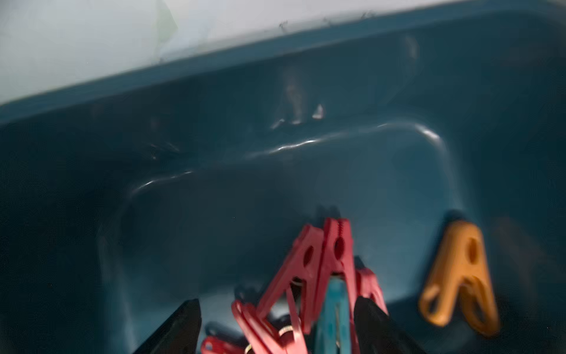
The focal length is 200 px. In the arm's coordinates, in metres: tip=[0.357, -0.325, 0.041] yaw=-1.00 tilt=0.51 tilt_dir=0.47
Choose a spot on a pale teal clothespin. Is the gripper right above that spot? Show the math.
Pale teal clothespin: pixel (333, 323)
Spot straight below the gripper: (275, 286)
Gap right in the picture ≈ 0.031 m
Gap up in the picture ≈ -0.017 m
Picture right, in the arm's axes = (cos(yaw), sin(yaw)) = (cos(-1.00), sin(-1.00)) = (0.540, -0.841)
Picture up, in the arm's axes = (-sin(yaw), cos(yaw)) = (0.841, 0.540)
Move = gap right * picture right + gap up * picture up = 0.031 * (0.540, -0.841) + (-0.017) * (0.841, 0.540) = (0.002, -0.035) m
New position = tip + move = (0.357, -0.325) + (0.002, -0.035) = (0.359, -0.360) m
Length of the move = sqrt(0.002^2 + (-0.035)^2) = 0.035 m
Lined up (within 0.02 m)? 0.035 >= 0.02, so no
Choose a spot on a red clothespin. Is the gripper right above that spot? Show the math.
Red clothespin: pixel (268, 342)
Spot straight below the gripper: (275, 286)
Gap right in the picture ≈ -0.004 m
Gap up in the picture ≈ -0.028 m
Picture right, in the arm's axes = (cos(yaw), sin(yaw)) = (cos(-1.00), sin(-1.00)) = (0.540, -0.841)
Picture up, in the arm's axes = (-sin(yaw), cos(yaw)) = (0.841, 0.540)
Move = gap right * picture right + gap up * picture up = -0.004 * (0.540, -0.841) + (-0.028) * (0.841, 0.540) = (-0.026, -0.012) m
New position = tip + move = (0.357, -0.325) + (-0.026, -0.012) = (0.331, -0.337) m
Length of the move = sqrt((-0.026)^2 + (-0.012)^2) = 0.029 m
Lined up (within 0.02 m)? 0.029 >= 0.02, so no
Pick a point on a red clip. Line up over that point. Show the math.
Red clip: pixel (366, 279)
Spot straight below the gripper: (275, 286)
Gap right in the picture ≈ 0.052 m
Gap up in the picture ≈ 0.003 m
Picture right, in the arm's axes = (cos(yaw), sin(yaw)) = (cos(-1.00), sin(-1.00)) = (0.540, -0.841)
Picture up, in the arm's axes = (-sin(yaw), cos(yaw)) = (0.841, 0.540)
Move = gap right * picture right + gap up * picture up = 0.052 * (0.540, -0.841) + 0.003 * (0.841, 0.540) = (0.031, -0.042) m
New position = tip + move = (0.357, -0.325) + (0.031, -0.042) = (0.388, -0.367) m
Length of the move = sqrt(0.031^2 + (-0.042)^2) = 0.052 m
Already lined up (within 0.02 m)? 0.052 >= 0.02, so no
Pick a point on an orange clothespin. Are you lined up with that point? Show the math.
Orange clothespin: pixel (460, 272)
Spot straight below the gripper: (275, 286)
Gap right in the picture ≈ 0.102 m
Gap up in the picture ≈ 0.007 m
Picture right, in the arm's axes = (cos(yaw), sin(yaw)) = (cos(-1.00), sin(-1.00)) = (0.540, -0.841)
Picture up, in the arm's axes = (-sin(yaw), cos(yaw)) = (0.841, 0.540)
Move = gap right * picture right + gap up * picture up = 0.102 * (0.540, -0.841) + 0.007 * (0.841, 0.540) = (0.061, -0.082) m
New position = tip + move = (0.357, -0.325) + (0.061, -0.082) = (0.418, -0.407) m
Length of the move = sqrt(0.061^2 + (-0.082)^2) = 0.102 m
Lined up (within 0.02 m)? 0.102 >= 0.02, so no
